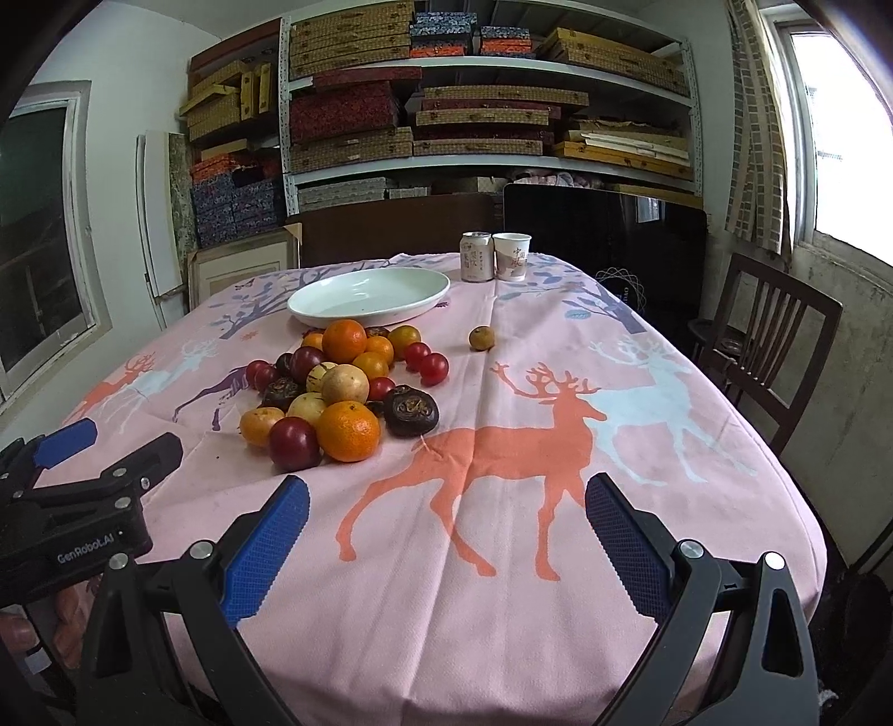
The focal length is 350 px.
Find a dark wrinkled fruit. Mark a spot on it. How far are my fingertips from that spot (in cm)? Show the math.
Where the fingertips would meet: at (451, 475), depth ≈ 12.9 cm
Dark wrinkled fruit: at (411, 409), depth ≈ 26.5 cm
Ahead = object depth − fingertip depth = 26.5 − 12.9 = 13.6 cm
Right of the fingertips ≈ -3.0 cm
Down from the fingertips ≈ -1.4 cm
Straight-line distance = √(ahead² + right² + down²) = √(13.6² + (-3.0)² + (-1.4)²) = 14.0 cm
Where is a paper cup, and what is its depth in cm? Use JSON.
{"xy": [513, 246], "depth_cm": 57.4}
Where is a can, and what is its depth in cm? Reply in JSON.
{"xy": [475, 248], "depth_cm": 59.0}
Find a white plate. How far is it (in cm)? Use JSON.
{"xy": [385, 296], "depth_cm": 55.8}
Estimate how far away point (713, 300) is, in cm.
123.9
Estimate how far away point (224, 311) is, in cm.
57.8
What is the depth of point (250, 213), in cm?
130.2
